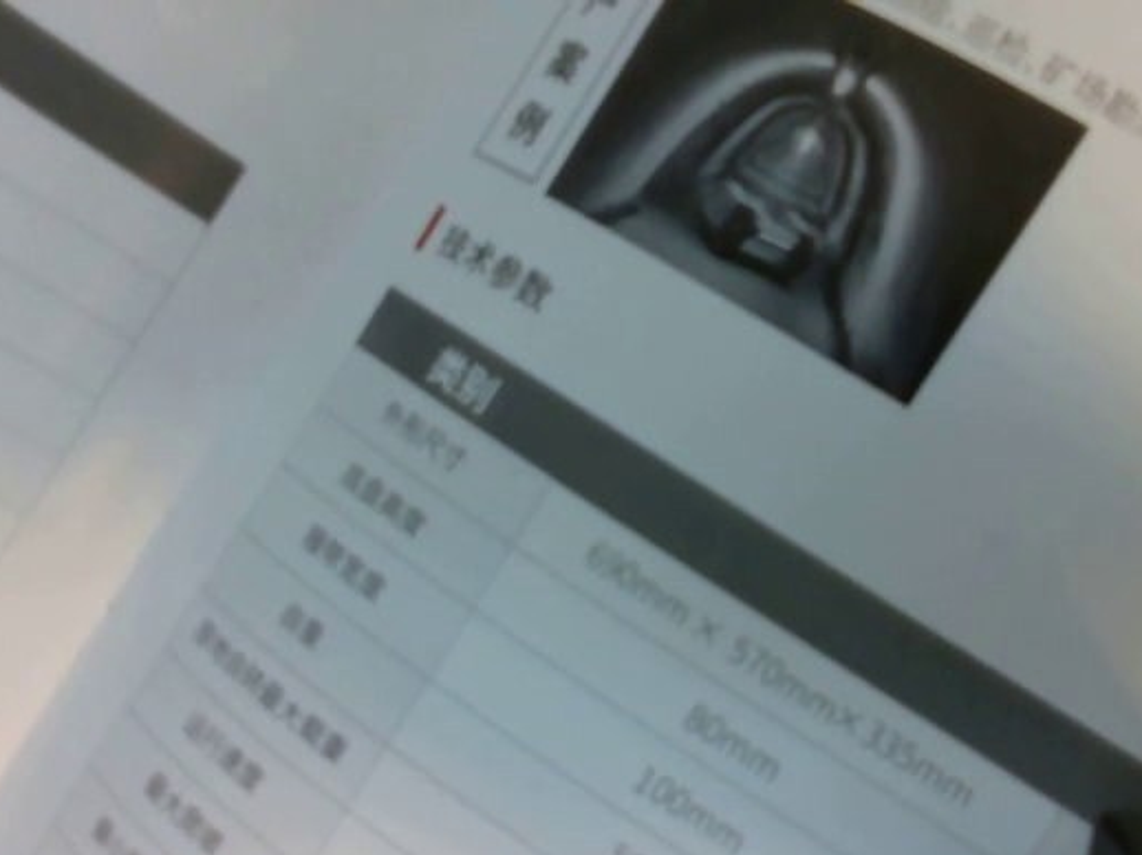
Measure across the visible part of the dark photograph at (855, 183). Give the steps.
Real size ≈ 4.3 cm
Edges: (634, 52), (998, 268)
Apparent size = sqrt((998 - 634)^2 + (268 - 52)^2) = 423 px
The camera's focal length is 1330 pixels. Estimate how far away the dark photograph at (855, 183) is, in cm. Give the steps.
Depth = focal length * real size / apparent size = 1330 * 4.3 / 423 = 13.5 cm
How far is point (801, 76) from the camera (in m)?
0.134
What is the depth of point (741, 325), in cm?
13.0
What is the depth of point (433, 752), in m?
0.133
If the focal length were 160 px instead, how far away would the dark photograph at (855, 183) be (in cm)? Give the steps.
Depth = focal length * real size / apparent size = 160 * 4.3 / 423 = 1.6 cm
